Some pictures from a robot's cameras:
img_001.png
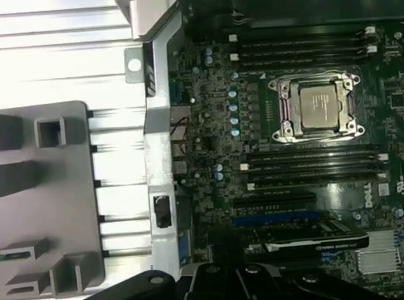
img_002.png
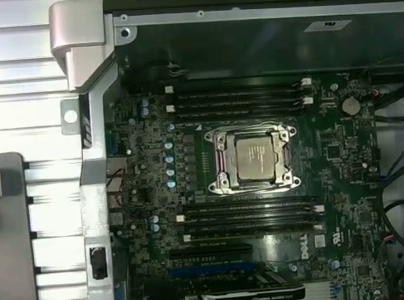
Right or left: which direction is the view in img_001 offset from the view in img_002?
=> left
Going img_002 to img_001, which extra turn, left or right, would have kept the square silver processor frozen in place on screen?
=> right
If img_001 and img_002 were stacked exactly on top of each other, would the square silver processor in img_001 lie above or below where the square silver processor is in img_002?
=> above
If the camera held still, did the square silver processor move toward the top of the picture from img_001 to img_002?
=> no
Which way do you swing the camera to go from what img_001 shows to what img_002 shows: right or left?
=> right
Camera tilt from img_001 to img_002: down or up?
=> up
